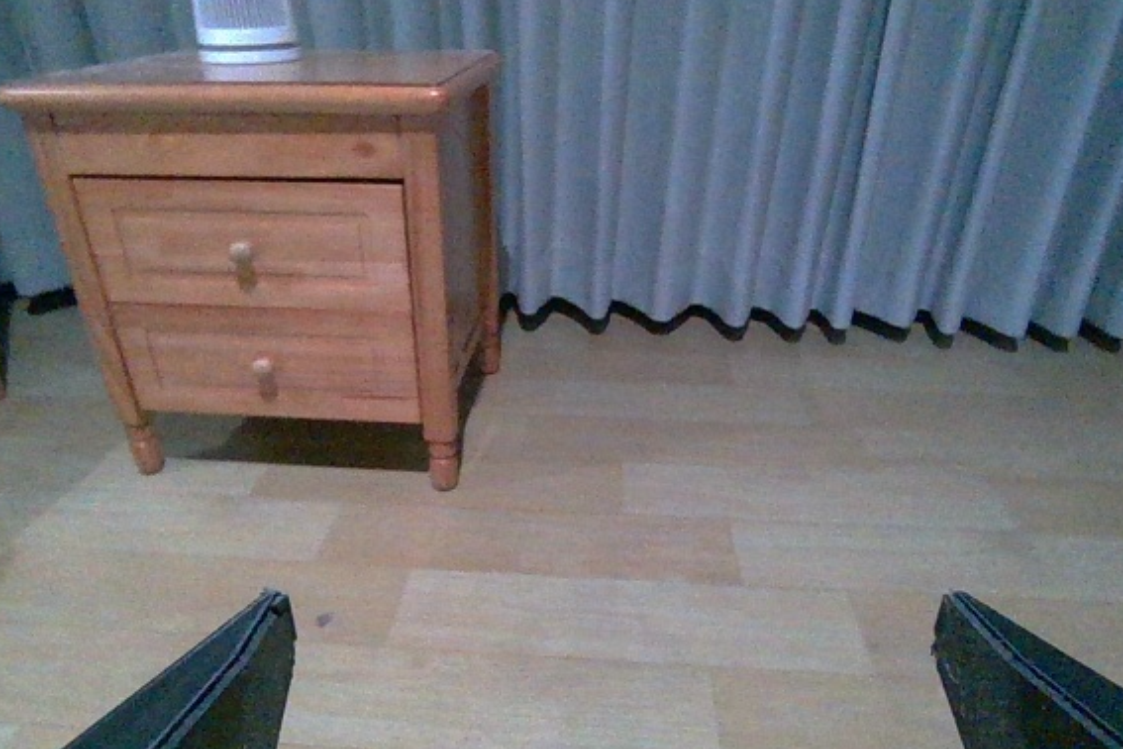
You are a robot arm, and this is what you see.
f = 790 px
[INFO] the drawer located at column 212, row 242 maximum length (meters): 0.367
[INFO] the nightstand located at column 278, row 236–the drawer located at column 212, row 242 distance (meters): 0.077
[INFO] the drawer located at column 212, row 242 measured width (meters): 0.143
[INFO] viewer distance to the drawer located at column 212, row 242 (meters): 0.880
